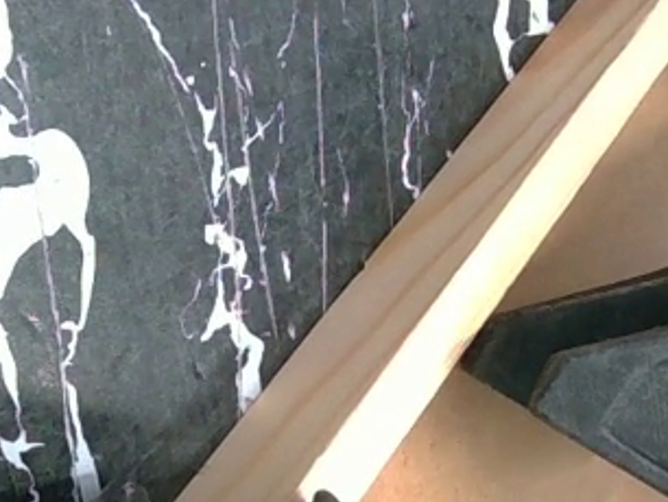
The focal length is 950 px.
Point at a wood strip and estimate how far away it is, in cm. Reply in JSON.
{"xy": [313, 441], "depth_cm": 15.3}
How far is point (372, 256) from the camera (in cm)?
18.0
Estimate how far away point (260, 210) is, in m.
0.16
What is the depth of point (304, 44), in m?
0.16
